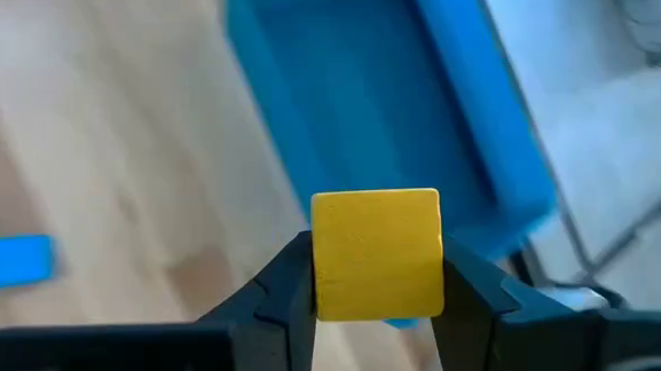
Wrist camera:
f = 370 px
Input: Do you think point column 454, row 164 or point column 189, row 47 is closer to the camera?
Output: Point column 189, row 47.
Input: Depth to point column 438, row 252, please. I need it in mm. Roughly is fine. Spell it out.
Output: Eighty-six millimetres.
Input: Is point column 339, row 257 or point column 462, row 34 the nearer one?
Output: Point column 339, row 257.
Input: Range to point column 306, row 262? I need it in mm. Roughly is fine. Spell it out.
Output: Eighty-five millimetres.
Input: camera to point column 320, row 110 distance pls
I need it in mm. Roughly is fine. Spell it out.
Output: Two hundred ninety-six millimetres.
